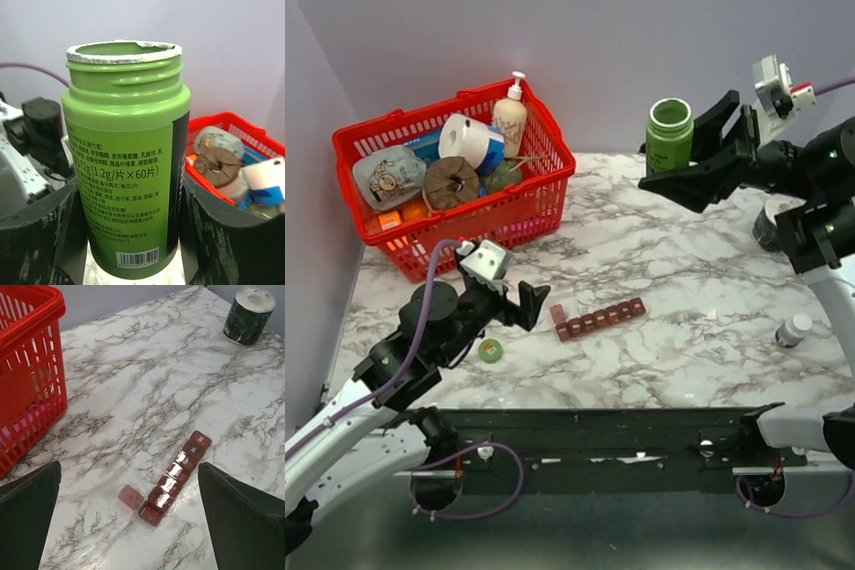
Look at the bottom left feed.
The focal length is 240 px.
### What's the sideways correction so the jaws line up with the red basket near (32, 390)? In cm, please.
16.1 centimetres to the left, approximately.

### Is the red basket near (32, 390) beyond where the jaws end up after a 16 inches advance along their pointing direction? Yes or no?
No.

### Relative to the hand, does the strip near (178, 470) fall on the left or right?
I'm going with right.

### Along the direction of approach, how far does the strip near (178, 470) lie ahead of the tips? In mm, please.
The strip near (178, 470): 151 millimetres.

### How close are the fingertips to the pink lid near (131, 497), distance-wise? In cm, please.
26.4 centimetres in a straight line.

